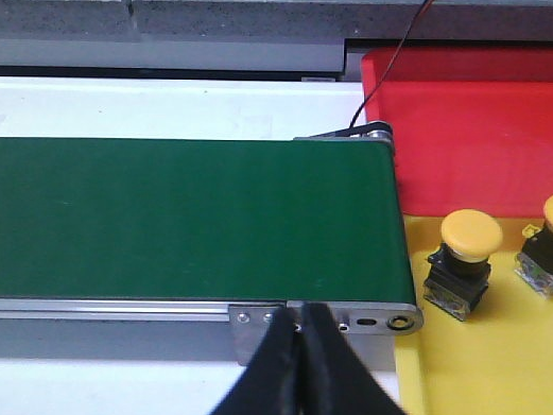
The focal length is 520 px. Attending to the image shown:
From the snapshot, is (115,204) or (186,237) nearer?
(186,237)

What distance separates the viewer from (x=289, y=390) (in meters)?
0.081

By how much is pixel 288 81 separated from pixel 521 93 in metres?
0.259

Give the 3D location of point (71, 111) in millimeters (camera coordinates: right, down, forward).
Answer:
(-219, -102, 572)

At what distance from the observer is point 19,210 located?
1.203ft

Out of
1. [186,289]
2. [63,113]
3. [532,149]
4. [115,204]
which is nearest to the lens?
[186,289]

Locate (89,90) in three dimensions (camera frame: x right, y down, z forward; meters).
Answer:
(-0.209, -0.131, 0.598)

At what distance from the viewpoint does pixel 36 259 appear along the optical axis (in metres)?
0.337

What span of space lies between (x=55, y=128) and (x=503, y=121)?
1.515 ft

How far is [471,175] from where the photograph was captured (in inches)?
18.81

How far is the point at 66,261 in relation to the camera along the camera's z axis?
13.17 inches

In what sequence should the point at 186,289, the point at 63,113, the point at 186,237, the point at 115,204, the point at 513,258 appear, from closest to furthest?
the point at 186,289 → the point at 186,237 → the point at 115,204 → the point at 513,258 → the point at 63,113

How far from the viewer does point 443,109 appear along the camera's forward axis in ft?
1.798

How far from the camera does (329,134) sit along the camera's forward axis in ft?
1.414

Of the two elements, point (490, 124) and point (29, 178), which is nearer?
point (29, 178)

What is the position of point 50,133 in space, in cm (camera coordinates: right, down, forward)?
(-23.1, -7.6, 54.9)

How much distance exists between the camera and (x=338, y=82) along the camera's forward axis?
1.978 ft

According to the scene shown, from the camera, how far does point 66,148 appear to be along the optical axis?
1.343 ft

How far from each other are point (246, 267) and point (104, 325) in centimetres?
12.8

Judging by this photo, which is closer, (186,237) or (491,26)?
(186,237)

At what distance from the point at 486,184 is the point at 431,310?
0.502 feet

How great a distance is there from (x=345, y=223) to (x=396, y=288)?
5.9cm

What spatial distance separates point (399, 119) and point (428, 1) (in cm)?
11.7
